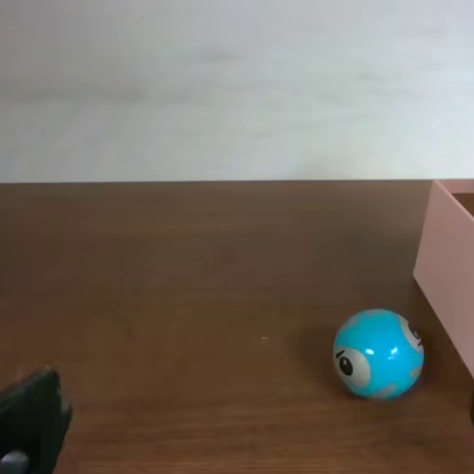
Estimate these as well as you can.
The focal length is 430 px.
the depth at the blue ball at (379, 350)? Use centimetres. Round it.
Maybe 26 cm.

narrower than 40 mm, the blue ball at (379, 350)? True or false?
False.

